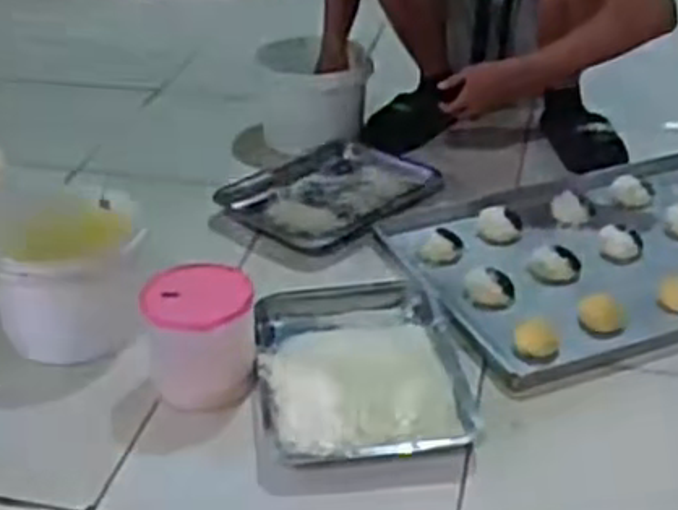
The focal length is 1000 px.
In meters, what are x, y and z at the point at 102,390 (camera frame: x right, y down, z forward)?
(-0.316, 0.181, 1.335)

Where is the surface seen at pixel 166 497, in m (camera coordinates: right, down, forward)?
(-0.205, 0.287, 1.177)

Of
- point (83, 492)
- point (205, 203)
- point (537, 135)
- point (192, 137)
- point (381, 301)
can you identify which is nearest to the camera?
point (83, 492)

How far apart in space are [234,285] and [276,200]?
52.5cm

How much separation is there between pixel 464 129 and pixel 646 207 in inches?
18.53

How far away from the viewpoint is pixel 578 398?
1.266 metres

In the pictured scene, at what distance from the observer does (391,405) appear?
1.186m

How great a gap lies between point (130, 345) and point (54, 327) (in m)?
0.104

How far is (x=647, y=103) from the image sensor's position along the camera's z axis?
231.8cm

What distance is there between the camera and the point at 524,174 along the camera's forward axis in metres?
1.870

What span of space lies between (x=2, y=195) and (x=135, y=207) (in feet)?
0.695

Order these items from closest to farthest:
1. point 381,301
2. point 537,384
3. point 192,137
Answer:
point 537,384
point 381,301
point 192,137

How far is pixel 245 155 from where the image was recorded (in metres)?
2.032

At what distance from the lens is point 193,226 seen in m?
1.695

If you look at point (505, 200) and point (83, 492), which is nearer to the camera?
point (83, 492)

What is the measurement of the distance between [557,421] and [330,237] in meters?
0.567

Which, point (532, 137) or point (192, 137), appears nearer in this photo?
point (532, 137)

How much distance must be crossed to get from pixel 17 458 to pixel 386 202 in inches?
32.36

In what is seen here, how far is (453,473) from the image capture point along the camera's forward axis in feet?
3.842

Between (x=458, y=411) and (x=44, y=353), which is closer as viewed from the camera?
(x=458, y=411)

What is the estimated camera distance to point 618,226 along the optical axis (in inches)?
65.47

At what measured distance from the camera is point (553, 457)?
1.248 metres

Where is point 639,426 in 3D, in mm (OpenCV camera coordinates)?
(380, 216, 1257)
